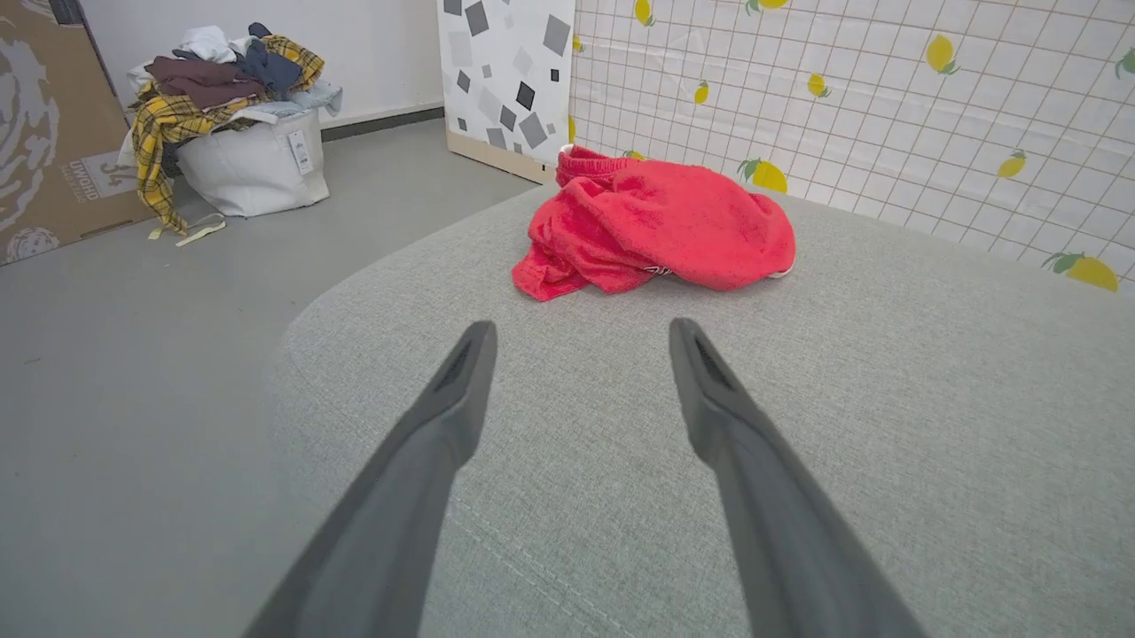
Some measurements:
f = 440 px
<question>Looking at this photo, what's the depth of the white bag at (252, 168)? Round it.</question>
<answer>approximately 101 centimetres</answer>
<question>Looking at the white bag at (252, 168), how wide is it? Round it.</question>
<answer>approximately 21 centimetres</answer>
